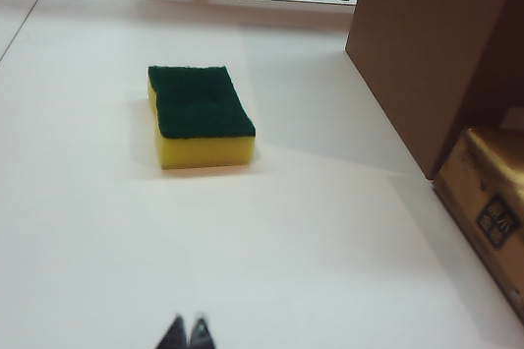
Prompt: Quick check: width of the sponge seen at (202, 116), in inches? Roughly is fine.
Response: 3 in

